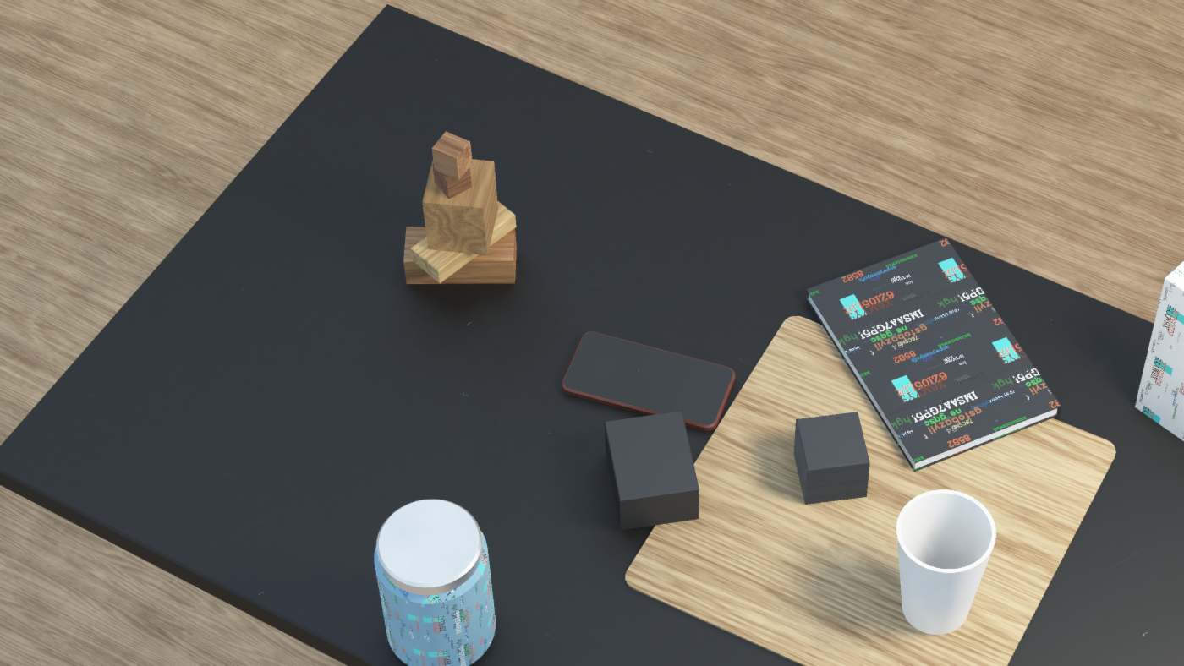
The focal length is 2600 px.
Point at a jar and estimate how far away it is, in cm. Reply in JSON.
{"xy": [435, 584], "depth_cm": 198.8}
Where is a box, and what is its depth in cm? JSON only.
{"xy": [651, 470], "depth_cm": 214.8}
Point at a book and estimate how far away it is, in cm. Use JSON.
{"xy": [932, 354], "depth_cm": 225.2}
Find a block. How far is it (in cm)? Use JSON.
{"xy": [452, 155], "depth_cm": 220.5}
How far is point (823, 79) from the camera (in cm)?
336.7
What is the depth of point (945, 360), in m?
2.247
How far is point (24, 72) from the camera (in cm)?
341.4
